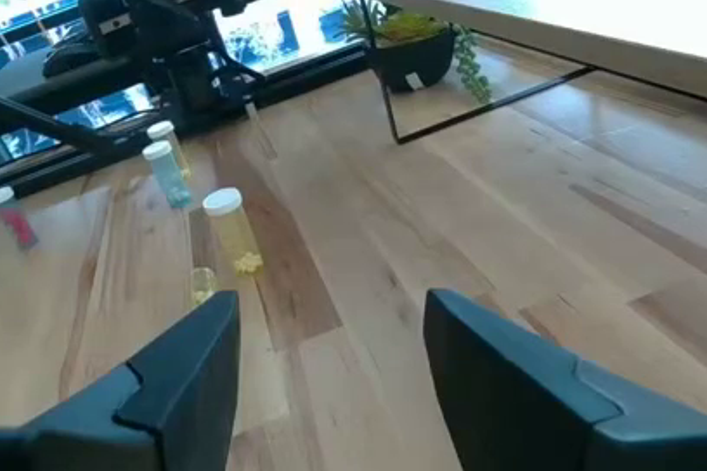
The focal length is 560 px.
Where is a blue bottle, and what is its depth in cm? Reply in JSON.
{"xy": [160, 151], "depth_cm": 53.0}
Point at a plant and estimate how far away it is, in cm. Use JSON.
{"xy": [402, 26], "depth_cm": 60.9}
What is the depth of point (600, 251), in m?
0.32
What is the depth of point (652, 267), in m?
0.30
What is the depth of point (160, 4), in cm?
51.0
